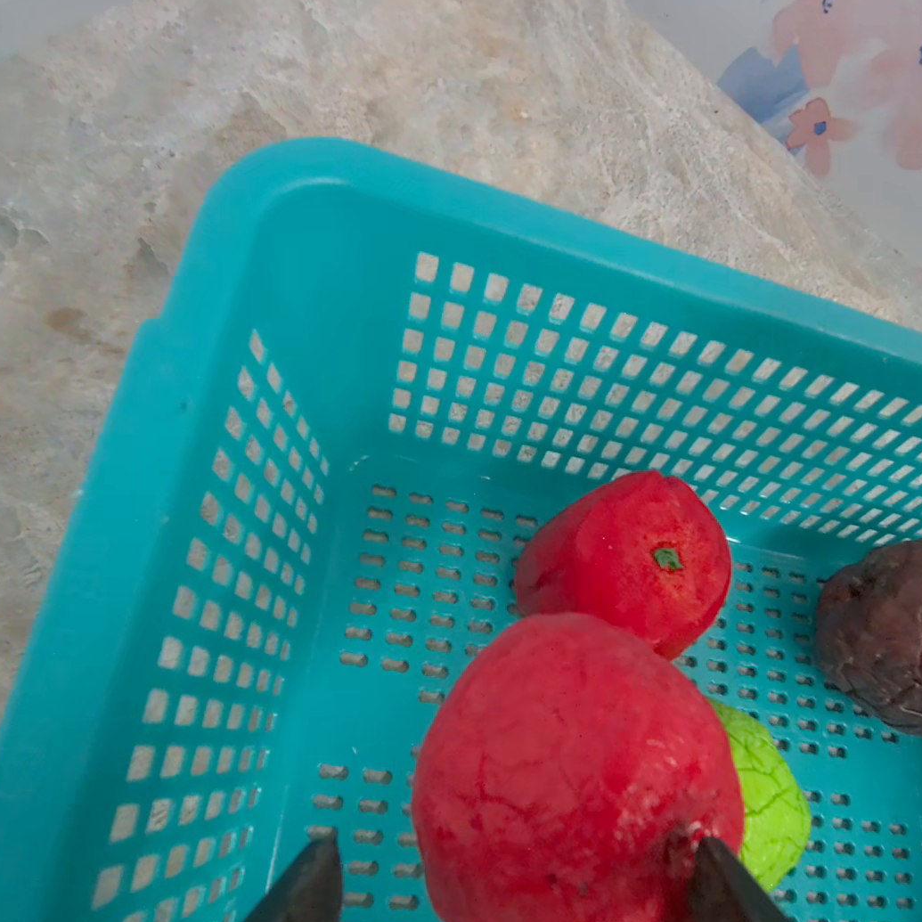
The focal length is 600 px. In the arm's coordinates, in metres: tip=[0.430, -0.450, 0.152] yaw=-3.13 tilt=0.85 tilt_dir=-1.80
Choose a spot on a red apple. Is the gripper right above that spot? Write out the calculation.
Red apple: at (575, 801)
Spot straight below the gripper: (519, 859)
Error right in the image ≈ 0.006 m
Error up in the image ≈ 0.008 m
Image right, in the arm's axes = (cos(yaw), sin(yaw)) = (cos(-3.13), sin(-3.13)) = (-1.000, -0.012)
Image up, in the arm's axes = (-sin(yaw), cos(yaw)) = (0.012, -1.000)
Move = error right * image right + error up * image up = 0.006 * (-1.000, -0.012) + 0.008 * (0.012, -1.000) = (-0.006, -0.008) m
Target = tip + move = (0.430, -0.450) + (-0.006, -0.008) = (0.424, -0.458) m
Length of the move = sqrt((-0.006)^2 + (-0.008)^2) = 0.010 m
Lined up (within 0.02 m)? 0.010 < 0.02, so yes
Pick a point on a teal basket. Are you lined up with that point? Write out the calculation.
Teal basket: at (504, 208)
Spot straight below the gripper: (519, 859)
Error right in the image ≈ 0.002 m
Error up in the image ≈ 0.145 m
Image right, in the arm's axes = (cos(yaw), sin(yaw)) = (cos(-3.13), sin(-3.13)) = (-1.000, -0.012)
Image up, in the arm's axes = (-sin(yaw), cos(yaw)) = (0.012, -1.000)
Move = error right * image right + error up * image up = 0.002 * (-1.000, -0.012) + 0.145 * (0.012, -1.000) = (0.000, -0.145) m
Target = tip + move = (0.430, -0.450) + (0.000, -0.145) = (0.430, -0.595) m
Length of the move = sqrt(0.000^2 + (-0.145)^2) = 0.145 m
Lined up (within 0.02 m)? 0.145 >= 0.02, so no
